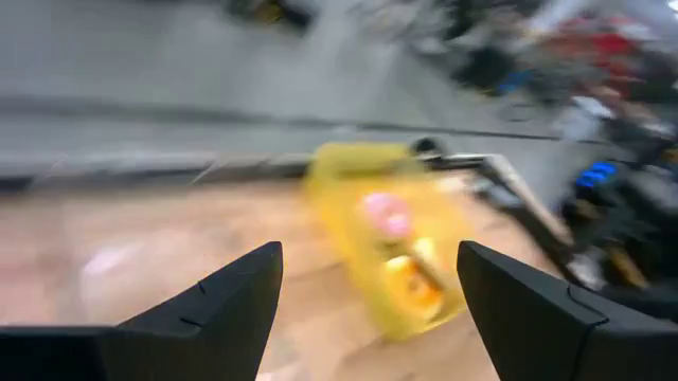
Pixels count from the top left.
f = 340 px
- Estimate the distance between the fingertips and the yellow tray at <366, 176>. (Unit: cm) Just the number.
= 42.8
